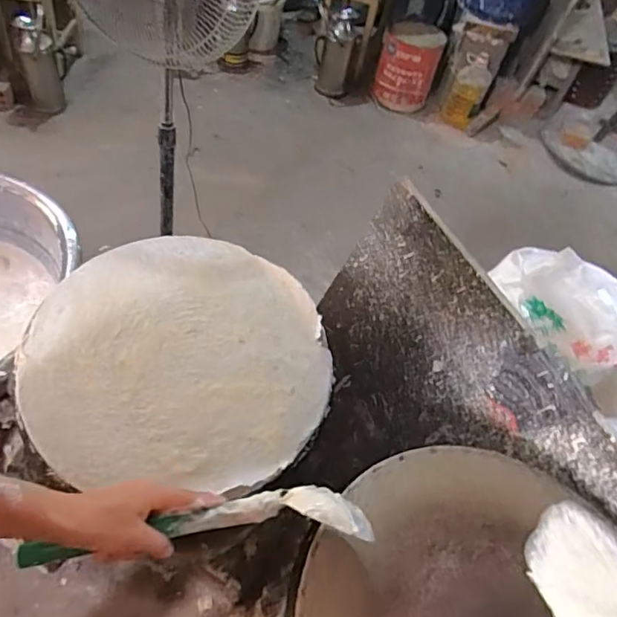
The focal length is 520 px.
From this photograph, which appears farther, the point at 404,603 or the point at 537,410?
the point at 537,410

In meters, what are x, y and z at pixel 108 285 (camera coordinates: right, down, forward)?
(-0.245, -0.029, 0.614)

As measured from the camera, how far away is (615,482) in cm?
61.5

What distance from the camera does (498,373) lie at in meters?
0.694

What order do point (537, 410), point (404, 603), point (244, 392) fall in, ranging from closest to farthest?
1. point (404, 603)
2. point (244, 392)
3. point (537, 410)

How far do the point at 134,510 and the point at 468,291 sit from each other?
0.476 m

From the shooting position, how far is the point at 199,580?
3.609ft

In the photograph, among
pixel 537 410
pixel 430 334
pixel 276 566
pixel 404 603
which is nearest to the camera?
pixel 404 603

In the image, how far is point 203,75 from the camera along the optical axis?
202.4 cm

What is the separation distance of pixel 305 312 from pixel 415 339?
21.6 centimetres

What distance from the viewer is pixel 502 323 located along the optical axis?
0.673m

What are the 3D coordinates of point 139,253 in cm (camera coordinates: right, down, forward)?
(-21.9, -7.2, 64.9)

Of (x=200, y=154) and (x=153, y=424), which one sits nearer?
(x=153, y=424)

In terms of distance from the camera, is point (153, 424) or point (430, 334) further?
point (430, 334)

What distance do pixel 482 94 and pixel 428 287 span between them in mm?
1582

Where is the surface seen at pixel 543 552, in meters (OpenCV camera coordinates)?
(0.225, 0.234, 0.555)

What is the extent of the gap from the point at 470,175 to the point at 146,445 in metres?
1.600

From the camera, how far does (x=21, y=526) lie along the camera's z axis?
396 millimetres

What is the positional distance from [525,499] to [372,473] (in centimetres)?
15.8

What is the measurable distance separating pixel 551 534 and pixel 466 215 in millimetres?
1462

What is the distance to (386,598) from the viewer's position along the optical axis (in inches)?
20.38

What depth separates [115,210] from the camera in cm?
160.8

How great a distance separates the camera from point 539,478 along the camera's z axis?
0.607 m
